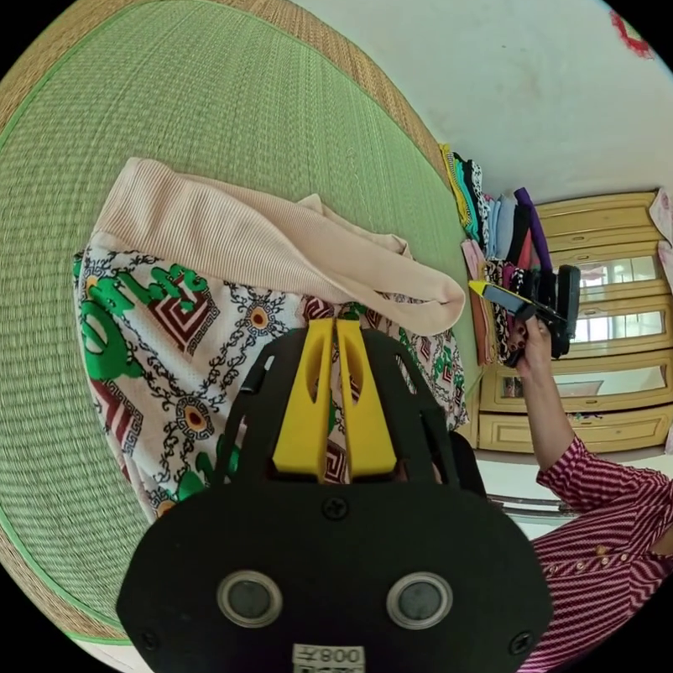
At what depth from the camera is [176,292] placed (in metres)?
0.126

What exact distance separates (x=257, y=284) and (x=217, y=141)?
15.9 cm

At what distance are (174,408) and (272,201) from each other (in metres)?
0.181

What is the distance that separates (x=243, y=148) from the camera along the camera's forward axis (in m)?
0.184

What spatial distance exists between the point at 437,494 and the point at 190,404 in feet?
0.454

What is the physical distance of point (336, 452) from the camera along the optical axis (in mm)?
215

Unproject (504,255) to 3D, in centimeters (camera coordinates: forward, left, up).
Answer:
(110.0, -96.6, 45.6)

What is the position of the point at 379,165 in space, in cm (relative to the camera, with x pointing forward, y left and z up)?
(38.8, -8.6, 33.6)

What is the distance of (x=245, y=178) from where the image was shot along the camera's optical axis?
0.188m

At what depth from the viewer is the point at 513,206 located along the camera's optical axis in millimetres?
1061

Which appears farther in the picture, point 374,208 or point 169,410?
point 374,208

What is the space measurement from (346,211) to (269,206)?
15.1 centimetres

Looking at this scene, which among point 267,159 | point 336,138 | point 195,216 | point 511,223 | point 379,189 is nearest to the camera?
point 195,216

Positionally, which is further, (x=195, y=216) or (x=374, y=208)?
(x=374, y=208)

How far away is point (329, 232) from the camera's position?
9.37 inches

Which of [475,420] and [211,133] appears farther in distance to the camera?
[475,420]

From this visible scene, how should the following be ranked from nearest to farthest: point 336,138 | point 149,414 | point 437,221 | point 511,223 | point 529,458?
1. point 149,414
2. point 336,138
3. point 437,221
4. point 511,223
5. point 529,458

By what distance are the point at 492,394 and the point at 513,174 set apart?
64.49 inches

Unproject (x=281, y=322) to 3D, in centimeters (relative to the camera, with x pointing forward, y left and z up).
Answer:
(18.0, 4.3, 1.1)

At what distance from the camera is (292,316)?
18.7 centimetres

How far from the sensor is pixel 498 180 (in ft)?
3.631

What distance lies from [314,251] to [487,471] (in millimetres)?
2257

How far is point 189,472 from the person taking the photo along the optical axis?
0.375 feet
